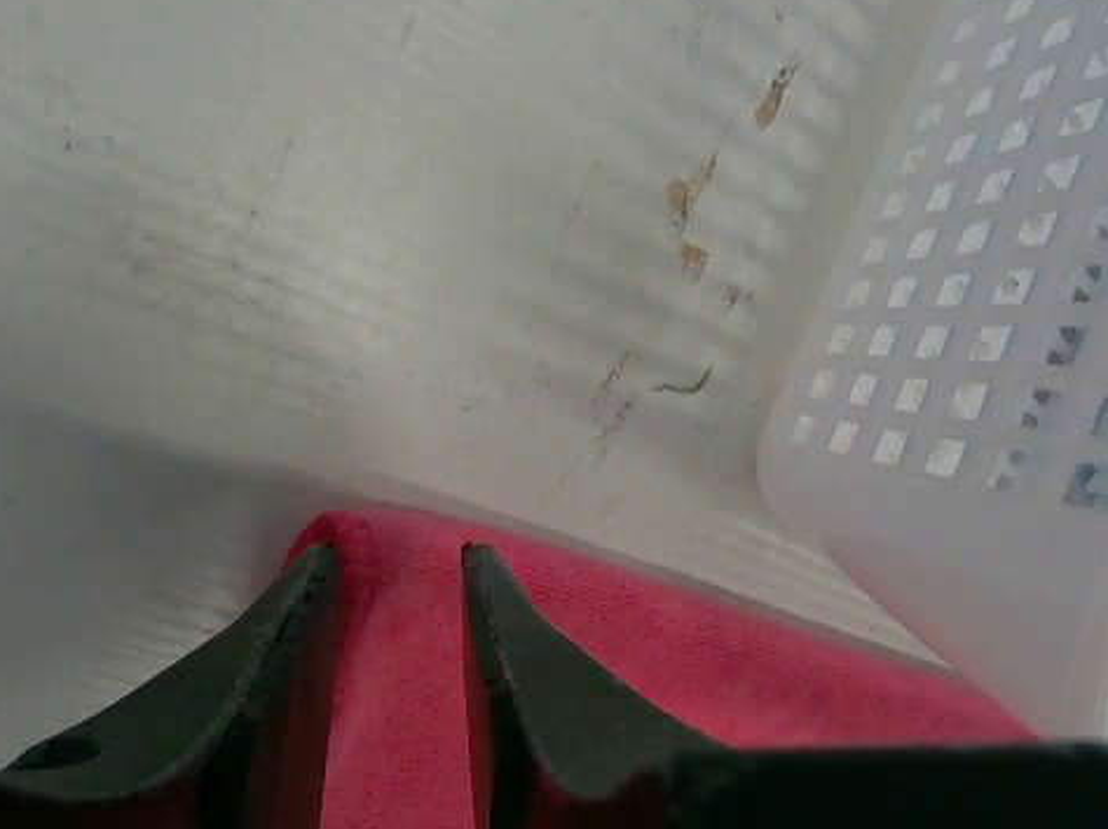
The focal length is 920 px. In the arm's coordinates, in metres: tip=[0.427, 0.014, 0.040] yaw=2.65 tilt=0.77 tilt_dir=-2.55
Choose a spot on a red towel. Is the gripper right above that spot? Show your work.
Red towel: at (743, 677)
Where the gripper would land: (345, 510)
Gap right in the picture ≈ 0.097 m
Gap up in the picture ≈ -0.052 m
Picture right, in the arm's axes = (cos(yaw), sin(yaw)) = (cos(2.65), sin(2.65)) = (-0.882, 0.472)
Picture up, in the arm's axes = (-sin(yaw), cos(yaw)) = (-0.472, -0.882)
Move = gap right · picture right + gap up · picture up = 0.097 · (-0.882, 0.472) + (-0.052) · (-0.472, -0.882) = (-0.061, 0.092) m
New position = tip + move = (0.427, 0.014) + (-0.061, 0.092) = (0.366, 0.106) m
Distance to move = √((-0.061)² + 0.092²) = 0.110 m
Lined up (within 0.02 m)? 0.110 ≥ 0.02, so no
